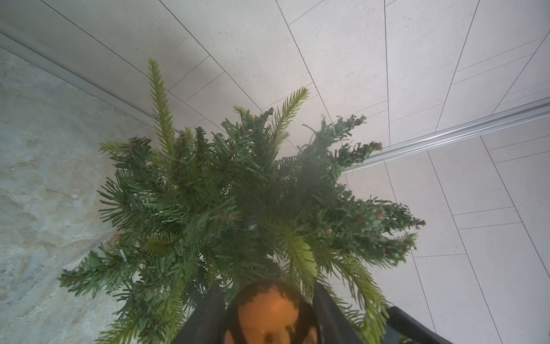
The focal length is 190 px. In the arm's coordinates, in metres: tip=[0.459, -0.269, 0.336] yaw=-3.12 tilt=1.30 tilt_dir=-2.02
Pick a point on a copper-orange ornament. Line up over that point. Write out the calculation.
Copper-orange ornament: at (267, 316)
Spot straight below the gripper: (146, 296)
Error right in the picture ≈ -0.027 m, after correcting for the viewing angle (in raw pixels, the point is right of the landing spot)
Error up in the picture ≈ -0.010 m
Picture right, in the arm's axes = (cos(yaw), sin(yaw)) = (cos(-3.12), sin(-3.12)) = (-1.000, -0.022)
Picture up, in the arm's axes = (-sin(yaw), cos(yaw)) = (0.022, -1.000)
Move = error right · picture right + error up · picture up = -0.027 · (-1.000, -0.022) + (-0.010) · (0.022, -1.000) = (0.027, 0.011) m
Goal = tip + move = (0.459, -0.269) + (0.027, 0.011) = (0.486, -0.258) m
Distance to move = √(0.027² + 0.011²) = 0.029 m
Lined up before moving (within 0.02 m)? 0.029 ≥ 0.02, so no
